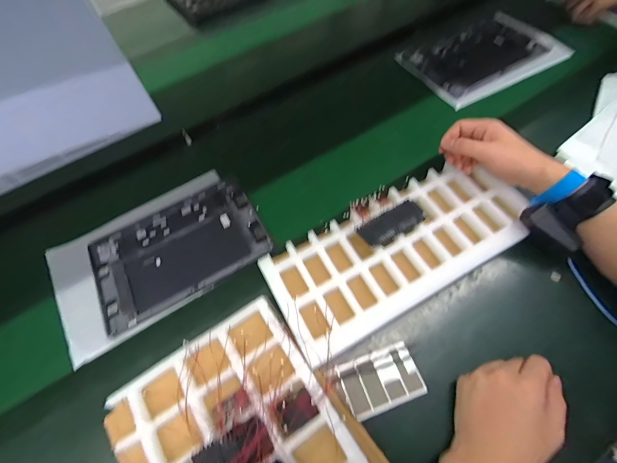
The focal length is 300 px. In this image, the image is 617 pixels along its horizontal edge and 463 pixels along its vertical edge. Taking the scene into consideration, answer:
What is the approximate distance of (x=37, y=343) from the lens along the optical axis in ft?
1.554

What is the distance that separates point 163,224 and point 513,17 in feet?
2.783

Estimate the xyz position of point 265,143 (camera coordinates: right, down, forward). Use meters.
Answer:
(-0.104, -0.209, 0.725)

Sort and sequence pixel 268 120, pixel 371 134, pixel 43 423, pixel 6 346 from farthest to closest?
pixel 268 120 → pixel 371 134 → pixel 6 346 → pixel 43 423

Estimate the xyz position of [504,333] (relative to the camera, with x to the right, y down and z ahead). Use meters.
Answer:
(0.250, 0.129, 0.386)

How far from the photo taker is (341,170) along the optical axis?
27.59 inches

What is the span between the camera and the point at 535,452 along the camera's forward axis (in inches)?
10.57

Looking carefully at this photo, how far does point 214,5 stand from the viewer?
80.3cm

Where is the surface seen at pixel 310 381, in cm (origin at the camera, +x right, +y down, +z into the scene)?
(0.3, 16.5, 33.3)

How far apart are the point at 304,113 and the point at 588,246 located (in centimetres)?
53.6

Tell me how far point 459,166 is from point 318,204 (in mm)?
373

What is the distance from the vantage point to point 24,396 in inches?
17.02

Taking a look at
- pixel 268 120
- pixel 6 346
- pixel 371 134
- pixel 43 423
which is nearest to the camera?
pixel 43 423

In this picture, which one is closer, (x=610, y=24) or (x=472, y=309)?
(x=472, y=309)

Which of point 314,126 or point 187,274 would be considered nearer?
point 187,274

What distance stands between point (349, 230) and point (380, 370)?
17.7cm

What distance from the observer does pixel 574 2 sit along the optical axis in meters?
0.662

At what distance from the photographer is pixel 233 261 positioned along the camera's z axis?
45.6 cm

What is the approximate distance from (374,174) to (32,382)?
0.689 meters

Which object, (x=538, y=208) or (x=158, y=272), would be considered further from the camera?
(x=158, y=272)

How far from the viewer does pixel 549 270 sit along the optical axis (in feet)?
1.300

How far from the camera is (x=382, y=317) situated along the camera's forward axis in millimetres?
379

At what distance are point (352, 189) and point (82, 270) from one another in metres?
0.536
